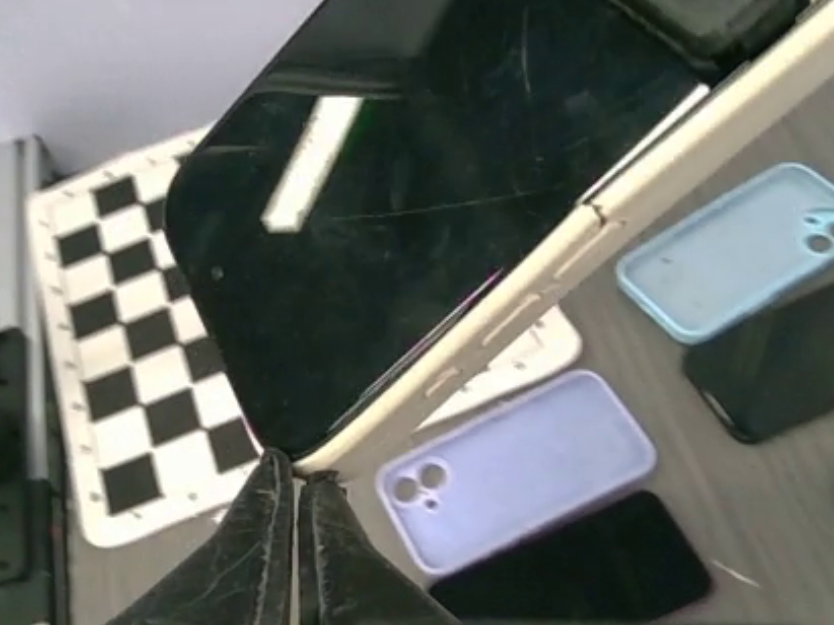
### Please compare the cream-cased phone and the phone case located at x=557, y=449 and say which is nearer to the camera.
cream-cased phone

### What does the phone case located at x=557, y=449 measure lengthwise in millimeters? Digits only.
151

### I'm wondering whether the phone case located at x=557, y=449 is less wide than 200mm.
Yep.

